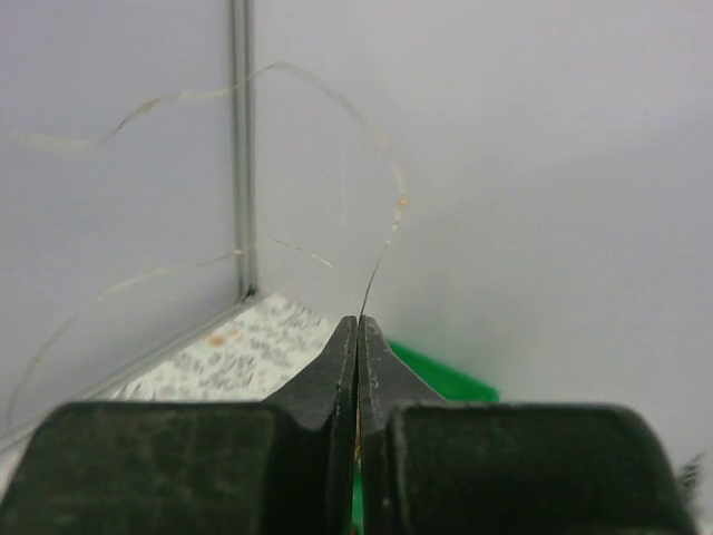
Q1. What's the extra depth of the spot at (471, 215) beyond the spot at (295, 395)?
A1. 54.8 cm

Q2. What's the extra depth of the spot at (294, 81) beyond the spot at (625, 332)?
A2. 12.8 cm

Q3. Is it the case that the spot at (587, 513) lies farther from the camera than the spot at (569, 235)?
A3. Nope

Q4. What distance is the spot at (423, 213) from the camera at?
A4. 67.1 cm

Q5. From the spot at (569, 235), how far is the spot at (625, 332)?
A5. 15.2 cm

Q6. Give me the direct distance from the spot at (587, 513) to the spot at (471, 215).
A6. 62.5 cm

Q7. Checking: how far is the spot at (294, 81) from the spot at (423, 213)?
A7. 30.1 cm

